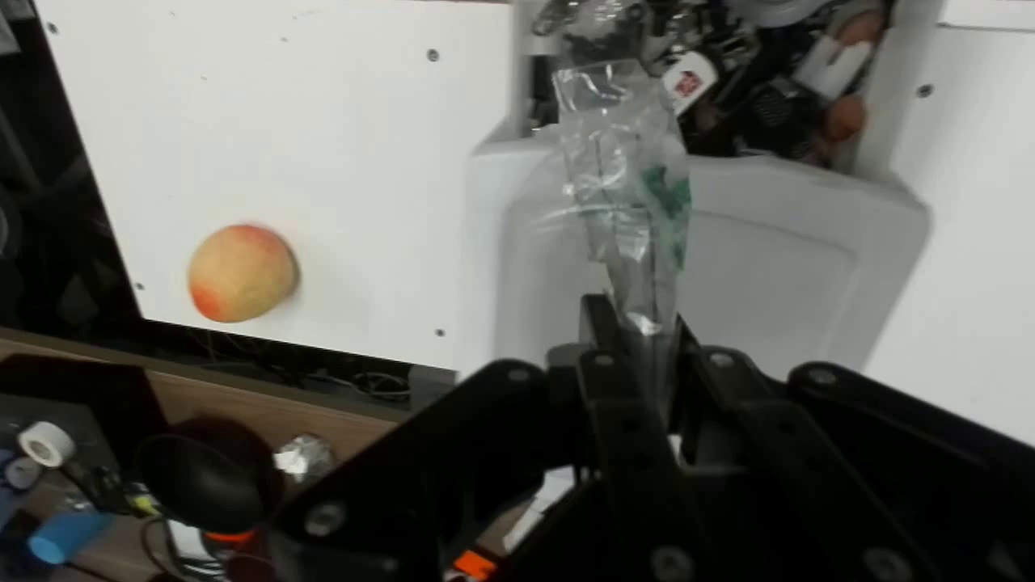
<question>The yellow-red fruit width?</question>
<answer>8.2 cm.</answer>
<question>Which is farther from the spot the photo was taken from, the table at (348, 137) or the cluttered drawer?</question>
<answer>The table.</answer>
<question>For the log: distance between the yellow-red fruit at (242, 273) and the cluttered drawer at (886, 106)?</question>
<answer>44.2 cm.</answer>
